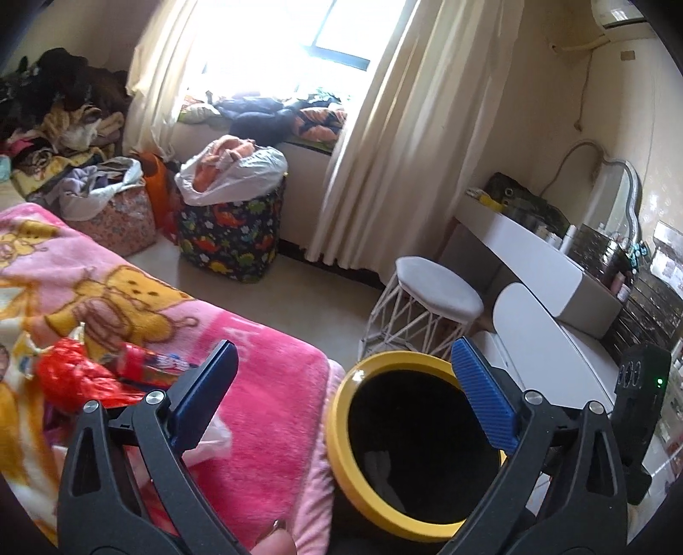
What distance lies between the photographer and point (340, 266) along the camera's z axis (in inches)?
55.42

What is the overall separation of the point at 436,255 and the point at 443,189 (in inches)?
15.25

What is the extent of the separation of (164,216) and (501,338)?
1.754 metres

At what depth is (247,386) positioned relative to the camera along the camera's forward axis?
0.259 meters

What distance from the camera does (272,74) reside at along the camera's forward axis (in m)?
1.640

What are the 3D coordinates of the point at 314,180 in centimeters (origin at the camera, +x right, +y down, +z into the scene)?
(-13.9, -47.1, 130.7)

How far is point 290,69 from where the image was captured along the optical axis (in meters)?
1.628

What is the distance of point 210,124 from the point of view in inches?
48.93

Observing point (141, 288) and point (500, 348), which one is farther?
point (500, 348)

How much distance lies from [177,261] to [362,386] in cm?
122.3

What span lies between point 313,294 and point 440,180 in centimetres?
84.2

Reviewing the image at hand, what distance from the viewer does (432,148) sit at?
110.5 centimetres

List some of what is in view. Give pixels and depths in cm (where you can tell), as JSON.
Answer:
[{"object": "pink blanket", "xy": [273, 384], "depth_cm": 27.4}, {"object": "white wire stool", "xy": [431, 295]}, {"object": "red crumpled wrapper", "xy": [73, 376]}, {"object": "clear plastic bag", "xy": [214, 436]}, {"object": "white dressing table", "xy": [534, 252], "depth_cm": 63.7}, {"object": "red snack tube", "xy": [150, 363], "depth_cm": 17.3}]

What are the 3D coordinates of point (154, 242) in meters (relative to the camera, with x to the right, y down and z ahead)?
(-1.045, -0.161, 1.196)

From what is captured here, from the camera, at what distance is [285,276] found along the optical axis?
137.4 cm

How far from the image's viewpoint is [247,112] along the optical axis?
46.63 inches

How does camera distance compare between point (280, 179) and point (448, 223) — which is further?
point (448, 223)

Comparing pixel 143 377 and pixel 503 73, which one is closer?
pixel 143 377
